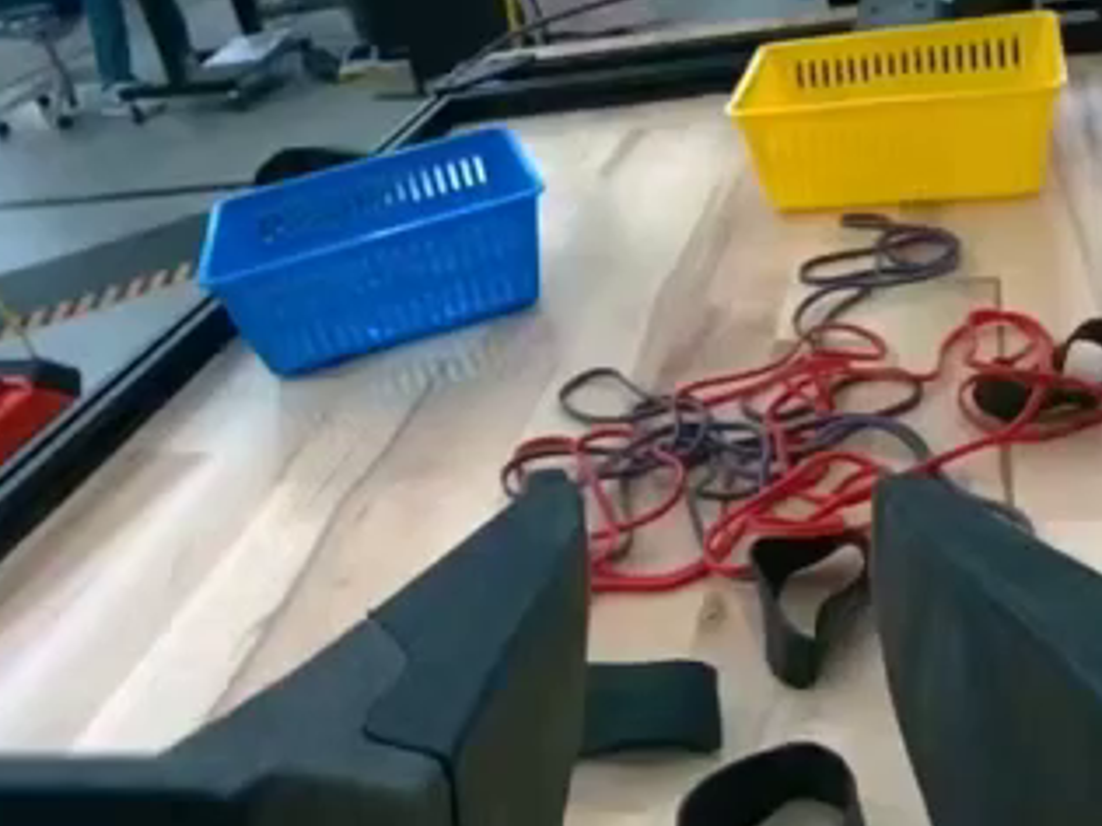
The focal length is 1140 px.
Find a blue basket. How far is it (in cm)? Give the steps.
Location: (376, 253)
Edges: (222, 297), (535, 207)
Apparent span = √((535 − 222)² + (297 − 207)²) = 326 px
True span ≈ 13.6 cm
Depth = focal length × true span / apparent span = 1140 × 13.6 / 326 = 47.6 cm
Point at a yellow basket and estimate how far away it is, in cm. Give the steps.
Location: (886, 117)
Edges: (741, 127), (1054, 101)
Apparent span = √((1054 − 741)² + (127 − 101)²) = 314 px
True span ≈ 13.8 cm
Depth = focal length × true span / apparent span = 1140 × 13.8 / 314 = 50.1 cm
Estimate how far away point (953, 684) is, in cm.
8.5
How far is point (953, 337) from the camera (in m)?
0.427
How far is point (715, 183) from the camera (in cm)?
60.6
